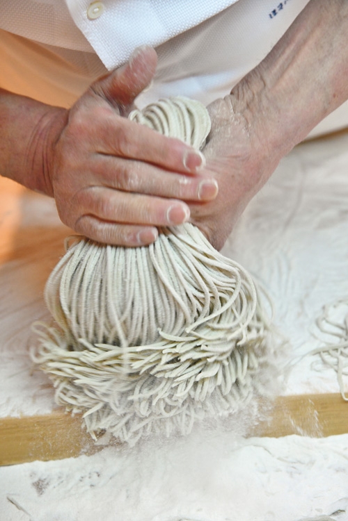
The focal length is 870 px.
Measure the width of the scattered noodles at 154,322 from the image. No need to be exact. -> 15 centimetres.
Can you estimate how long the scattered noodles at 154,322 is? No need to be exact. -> 24 centimetres.
